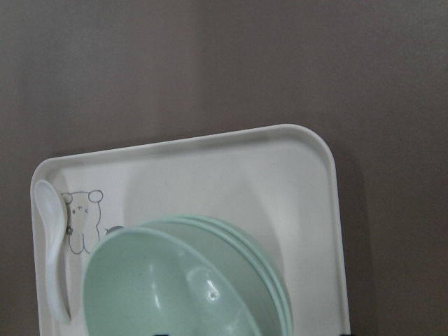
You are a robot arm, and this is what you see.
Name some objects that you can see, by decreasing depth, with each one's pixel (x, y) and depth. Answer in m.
white spoon: [51, 207]; 0.322 m
white tray: [278, 184]; 0.243 m

